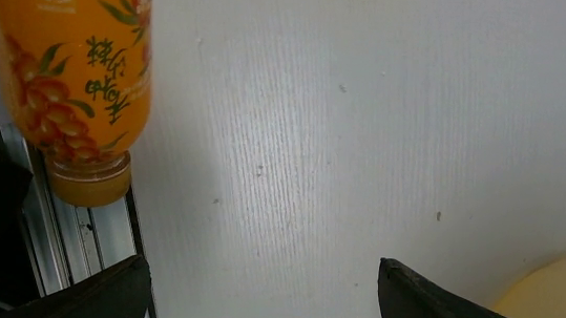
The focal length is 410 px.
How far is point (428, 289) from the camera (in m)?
0.11
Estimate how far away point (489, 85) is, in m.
0.29
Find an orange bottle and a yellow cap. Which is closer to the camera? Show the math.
Orange bottle: at (68, 28), depth ≈ 14.2 cm
Yellow cap: at (89, 186), depth ≈ 20.0 cm
Comparison: 14.2 < 20.0
Answer: orange bottle
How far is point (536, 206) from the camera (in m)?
0.33
